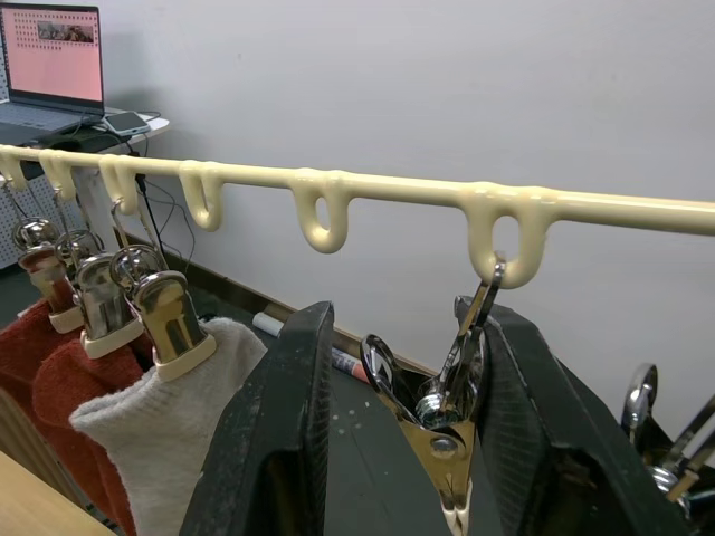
> Checking: how far is the point at [497, 411] from my camera right now?
[A] 10.3 inches
[B] 3.1 inches
[C] 5.6 inches
[B]
> In terms of distance to the camera, which is greater: the point at [57, 36] or the point at [283, 364]?
[A] the point at [57, 36]
[B] the point at [283, 364]
[A]
> I'd like the distance from the camera to the bare metal clip at [436, 424].
[A] 3.5 inches
[B] 2.1 inches
[C] 5.8 inches
[D] 1.2 inches
[A]
> Which is closest to the camera between the point at [310, 350] and the point at [9, 99]?
[A] the point at [9, 99]
[B] the point at [310, 350]
[B]
> closer one? the point at [594, 82] / the point at [199, 212]
[A] the point at [594, 82]
[B] the point at [199, 212]
[B]
> how far away is the bare metal clip at [436, 424] from the point at [594, 82]
[A] 7.7 inches
[B] 28.7 inches
[C] 14.9 inches
[D] 55.4 inches
[B]
